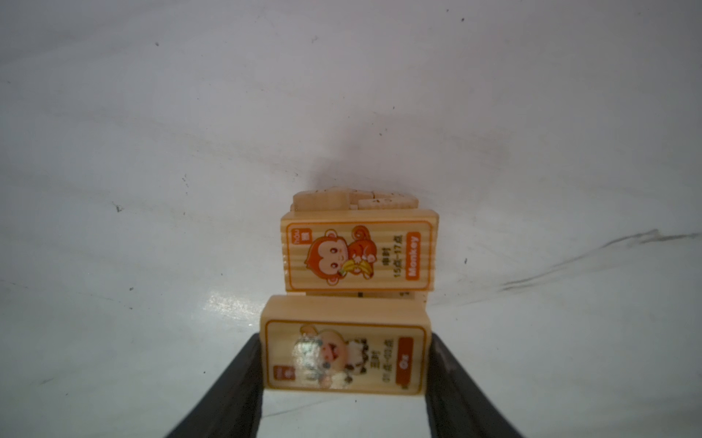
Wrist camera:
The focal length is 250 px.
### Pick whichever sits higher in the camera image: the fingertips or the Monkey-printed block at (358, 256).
The Monkey-printed block at (358, 256)

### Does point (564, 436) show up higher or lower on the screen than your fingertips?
Lower

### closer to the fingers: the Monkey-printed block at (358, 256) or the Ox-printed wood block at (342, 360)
The Ox-printed wood block

